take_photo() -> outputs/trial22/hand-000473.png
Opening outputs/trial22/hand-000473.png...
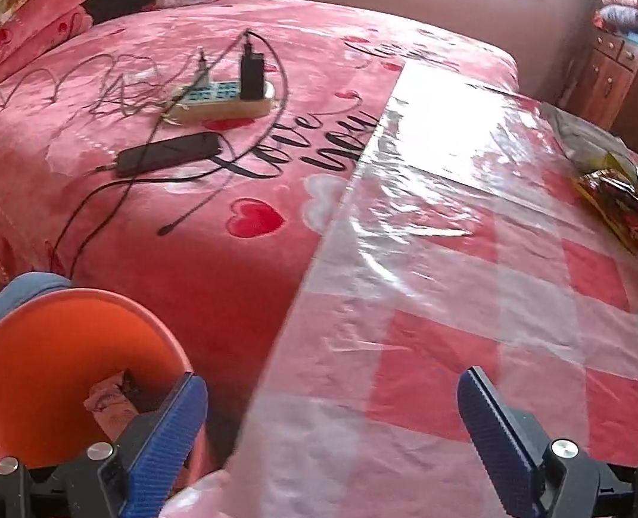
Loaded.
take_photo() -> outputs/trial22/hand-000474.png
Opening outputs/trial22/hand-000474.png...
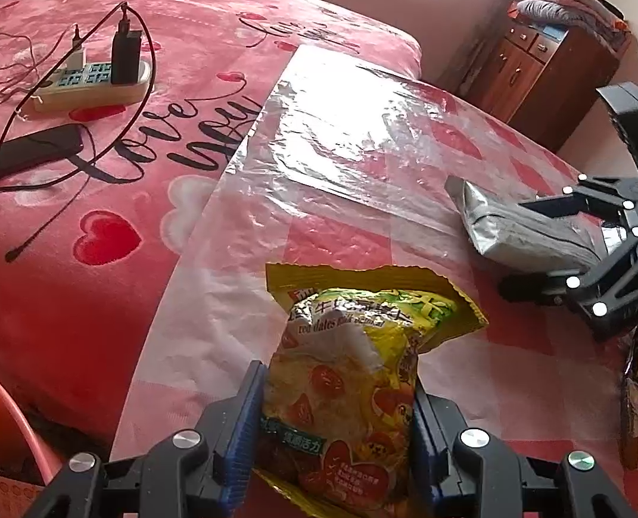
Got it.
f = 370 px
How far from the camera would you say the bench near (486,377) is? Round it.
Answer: about 16 centimeters
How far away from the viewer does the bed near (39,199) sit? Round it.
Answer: about 25 centimeters
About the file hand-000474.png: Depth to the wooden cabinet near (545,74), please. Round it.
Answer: about 121 centimeters
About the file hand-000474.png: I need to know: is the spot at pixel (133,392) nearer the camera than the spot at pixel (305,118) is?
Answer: yes
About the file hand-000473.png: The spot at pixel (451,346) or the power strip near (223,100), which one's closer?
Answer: the spot at pixel (451,346)
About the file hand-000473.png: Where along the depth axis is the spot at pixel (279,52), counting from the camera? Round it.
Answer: about 76 centimeters
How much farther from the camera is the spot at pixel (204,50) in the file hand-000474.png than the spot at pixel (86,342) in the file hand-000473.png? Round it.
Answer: 30 centimeters
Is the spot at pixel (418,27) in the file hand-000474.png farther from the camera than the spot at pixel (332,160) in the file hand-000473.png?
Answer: yes
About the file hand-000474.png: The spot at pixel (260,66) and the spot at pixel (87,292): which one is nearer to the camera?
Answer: the spot at pixel (87,292)
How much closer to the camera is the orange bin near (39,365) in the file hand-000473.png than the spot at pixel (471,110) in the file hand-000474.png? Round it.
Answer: 21 centimeters
